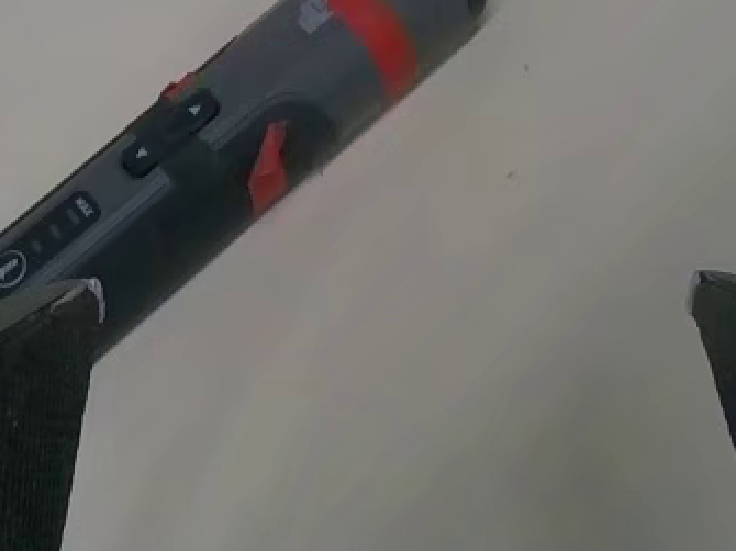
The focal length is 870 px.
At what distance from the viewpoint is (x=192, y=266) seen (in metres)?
0.195

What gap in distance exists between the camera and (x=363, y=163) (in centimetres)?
20.3

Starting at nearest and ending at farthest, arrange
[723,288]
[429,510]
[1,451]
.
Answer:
[1,451]
[723,288]
[429,510]

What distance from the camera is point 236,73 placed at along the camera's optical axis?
19.0cm

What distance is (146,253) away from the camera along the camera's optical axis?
187 millimetres

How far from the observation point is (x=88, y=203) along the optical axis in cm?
18.6

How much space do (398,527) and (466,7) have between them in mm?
117

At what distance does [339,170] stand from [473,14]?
0.160 feet

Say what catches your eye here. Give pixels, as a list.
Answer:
- red band [370, 29]

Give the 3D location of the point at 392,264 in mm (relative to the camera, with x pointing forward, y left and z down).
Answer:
(192, -5, -3)

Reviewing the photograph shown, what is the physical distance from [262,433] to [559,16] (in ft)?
0.396

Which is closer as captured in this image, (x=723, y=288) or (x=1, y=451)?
(x=1, y=451)

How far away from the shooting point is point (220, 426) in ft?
0.600

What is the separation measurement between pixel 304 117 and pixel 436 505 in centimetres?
8.7

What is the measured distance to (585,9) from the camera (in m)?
0.208

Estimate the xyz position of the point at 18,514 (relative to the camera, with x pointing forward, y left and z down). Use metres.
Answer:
(0.075, 0.030, 0.021)

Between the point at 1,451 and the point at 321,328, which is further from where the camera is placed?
the point at 321,328

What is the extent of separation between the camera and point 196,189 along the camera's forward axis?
0.612 ft
